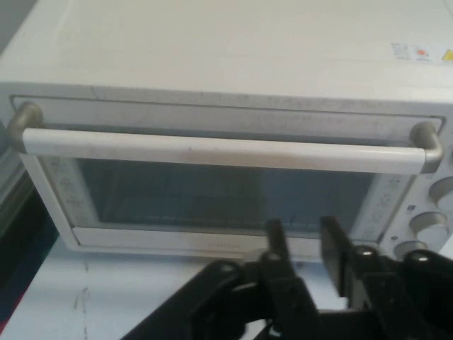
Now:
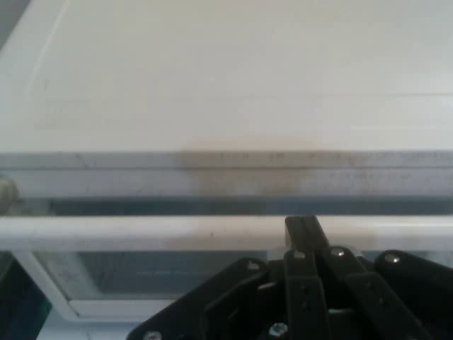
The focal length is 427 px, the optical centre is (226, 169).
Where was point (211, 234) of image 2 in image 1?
[190, 148]
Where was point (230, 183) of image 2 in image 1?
[208, 119]
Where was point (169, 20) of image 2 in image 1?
out of view
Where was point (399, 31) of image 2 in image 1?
[350, 14]
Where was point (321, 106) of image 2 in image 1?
[281, 64]
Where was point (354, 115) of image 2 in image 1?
[306, 72]
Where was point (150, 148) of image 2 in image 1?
[147, 86]
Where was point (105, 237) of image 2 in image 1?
[110, 147]
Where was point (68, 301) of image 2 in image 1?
[71, 228]
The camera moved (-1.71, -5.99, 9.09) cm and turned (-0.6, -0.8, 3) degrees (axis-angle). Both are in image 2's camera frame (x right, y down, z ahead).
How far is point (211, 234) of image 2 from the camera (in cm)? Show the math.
Same point in image 1: (190, 148)
Lens distortion: small
Without the rotation = (190, 148) rotated by (0.6, 0.8, -3) degrees = (195, 145)
Parallax in y = 145 − 234 = -89 px
Pixels from centre = 145 − 169 = -24 px
Depth = (focal length × move down − pixels from centre × move ahead) / parallax = (427 × (-5.99) − (-24) × 9.09) / (-89) = (-2557.73 − (-218.16)) / (-89) = -2339.57 / (-89) = 26.3 cm
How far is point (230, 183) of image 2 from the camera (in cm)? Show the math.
Same point in image 1: (208, 119)
Lens distortion: small
Without the rotation = (208, 119) rotated by (0.6, 0.8, -3) degrees = (211, 115)
Parallax in y = 115 − 183 = -68 px
Pixels from centre = 115 − 169 = -54 px
Depth = (focal length × move down − pixels from centre × move ahead) / parallax = (427 × (-5.99) − (-54) × 9.09) / (-68) = (-2557.73 − (-490.86)) / (-68) = -2066.87 / (-68) = 30.4 cm
